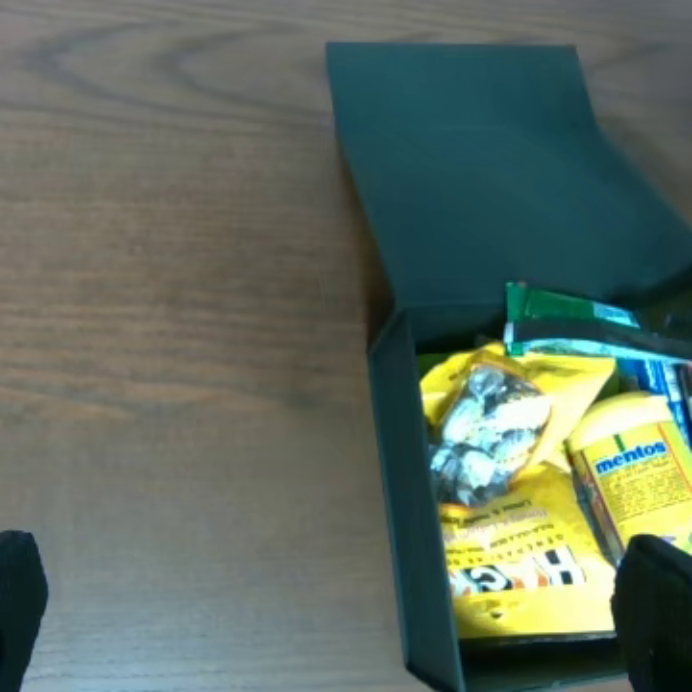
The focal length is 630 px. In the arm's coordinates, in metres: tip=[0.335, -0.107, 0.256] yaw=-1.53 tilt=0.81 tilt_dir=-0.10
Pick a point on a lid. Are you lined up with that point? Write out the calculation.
Lid: pixel (504, 195)
Where the gripper would land if lowered vertically: (251, 566)
Error right in the picture ≈ 0.144 m
Error up in the picture ≈ 0.221 m
Picture right, in the arm's axes = (cos(yaw), sin(yaw)) = (cos(-1.53), sin(-1.53)) = (0.041, -0.999)
Picture up, in the arm's axes = (-sin(yaw), cos(yaw)) = (0.999, 0.041)
Move = error right · picture right + error up · picture up = 0.144 · (0.041, -0.999) + 0.221 · (0.999, 0.041) = (0.227, -0.135) m
Target = tip + move = (0.335, -0.107) + (0.227, -0.135) = (0.562, -0.242) m
Length of the move = √(0.227² + (-0.135)²) = 0.264 m
Lined up (within 0.02 m)? 0.264 ≥ 0.02, so no
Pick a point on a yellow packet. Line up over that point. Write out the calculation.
Yellow packet: pixel (531, 569)
Where the gripper would land if lowered vertically: (251, 566)
Error right in the picture ≈ 0.134 m
Error up in the picture ≈ 0.001 m
Picture right, in the arm's axes = (cos(yaw), sin(yaw)) = (cos(-1.53), sin(-1.53)) = (0.041, -0.999)
Picture up, in the arm's axes = (-sin(yaw), cos(yaw)) = (0.999, 0.041)
Move = error right · picture right + error up · picture up = 0.134 · (0.041, -0.999) + 0.001 · (0.999, 0.041) = (0.006, -0.134) m
Target = tip + move = (0.335, -0.107) + (0.006, -0.134) = (0.341, -0.241) m
Length of the move = √(0.006² + (-0.134)²) = 0.134 m
Lined up before moving (within 0.02 m)? 0.134 ≥ 0.02, so no
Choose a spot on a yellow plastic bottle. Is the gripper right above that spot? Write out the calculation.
Yellow plastic bottle: pixel (633, 460)
Where the gripper would land if lowered vertically: (251, 566)
Error right in the picture ≈ 0.184 m
Error up in the picture ≈ 0.053 m
Picture right, in the arm's axes = (cos(yaw), sin(yaw)) = (cos(-1.53), sin(-1.53)) = (0.041, -0.999)
Picture up, in the arm's axes = (-sin(yaw), cos(yaw)) = (0.999, 0.041)
Move = error right · picture right + error up · picture up = 0.184 · (0.041, -0.999) + 0.053 · (0.999, 0.041) = (0.060, -0.182) m
Target = tip + move = (0.335, -0.107) + (0.060, -0.182) = (0.395, -0.289) m
Length of the move = √(0.060² + (-0.182)²) = 0.192 m
Lined up (within 0.02 m)? 0.192 ≥ 0.02, so no
